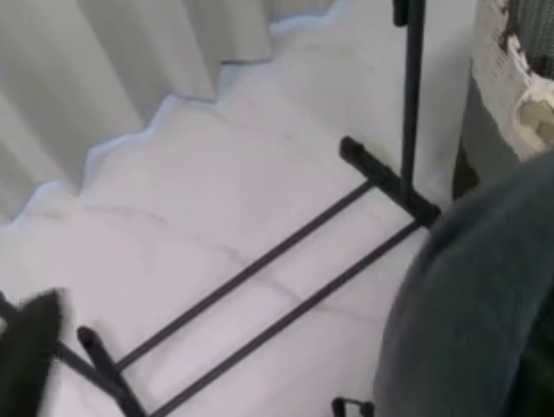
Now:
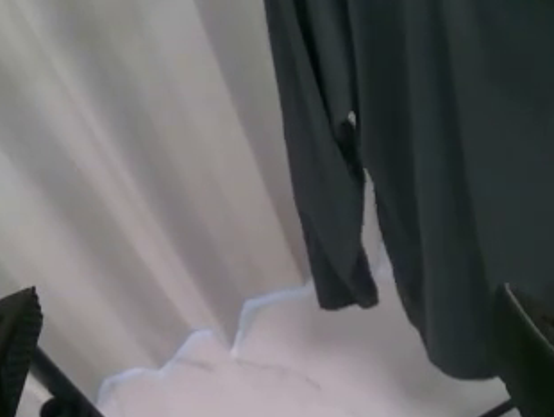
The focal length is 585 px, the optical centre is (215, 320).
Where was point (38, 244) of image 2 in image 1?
out of view
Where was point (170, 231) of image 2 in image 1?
out of view
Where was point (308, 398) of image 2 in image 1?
[153, 231]
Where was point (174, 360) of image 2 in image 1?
[24, 213]
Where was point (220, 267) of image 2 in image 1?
[55, 111]
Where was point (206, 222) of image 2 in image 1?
[31, 60]
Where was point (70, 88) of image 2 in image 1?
out of view
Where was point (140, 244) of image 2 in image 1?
out of view
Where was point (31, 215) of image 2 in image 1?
out of view
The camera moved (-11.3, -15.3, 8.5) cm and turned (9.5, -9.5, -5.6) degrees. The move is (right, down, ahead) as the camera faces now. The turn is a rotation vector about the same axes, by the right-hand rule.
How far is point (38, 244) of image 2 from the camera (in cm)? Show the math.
Match in image 1: out of view, so can't triangulate
Depth ≈ 113.2 cm
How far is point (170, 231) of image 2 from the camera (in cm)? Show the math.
Match in image 1: out of view, so can't triangulate
Depth ≈ 122.9 cm
